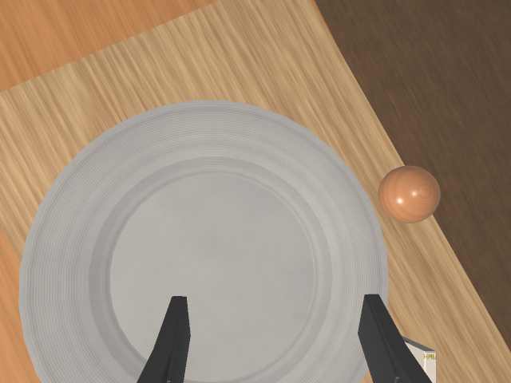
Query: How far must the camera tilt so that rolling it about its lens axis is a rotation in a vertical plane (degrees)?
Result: 79
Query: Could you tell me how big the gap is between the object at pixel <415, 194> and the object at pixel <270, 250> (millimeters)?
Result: 6
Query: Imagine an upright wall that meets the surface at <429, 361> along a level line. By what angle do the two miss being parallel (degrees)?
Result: 87
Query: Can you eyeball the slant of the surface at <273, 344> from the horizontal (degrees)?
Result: 0
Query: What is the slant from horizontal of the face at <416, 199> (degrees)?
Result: 22
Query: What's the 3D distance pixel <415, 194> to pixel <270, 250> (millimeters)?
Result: 109
